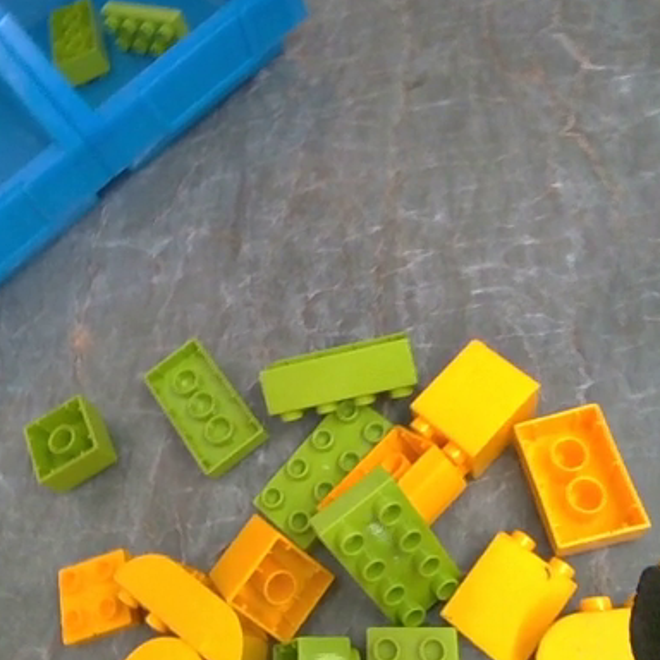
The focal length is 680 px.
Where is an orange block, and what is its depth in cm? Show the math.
Location: (585, 490)
Edge pixels: (556, 415), (604, 544)
Span in pixels = √((604 − 556)² + (544 − 415)²) = 138 px
Real span ≈ 4.9 cm
Depth = focal length × real span / span in pixels = 680 × 4.9 / 138 = 24.1 cm
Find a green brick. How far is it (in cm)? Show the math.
Location: (195, 394)
Edge pixels: (176, 429), (233, 387)
Span in pixels = √((233 − 176)² + (429 − 387)²) = 71 px
Real span ≈ 3.2 cm
Depth = focal length × real span / span in pixels = 680 × 3.2 / 71 = 30.6 cm
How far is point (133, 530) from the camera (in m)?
0.304
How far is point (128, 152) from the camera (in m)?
0.379
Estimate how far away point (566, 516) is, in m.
0.242
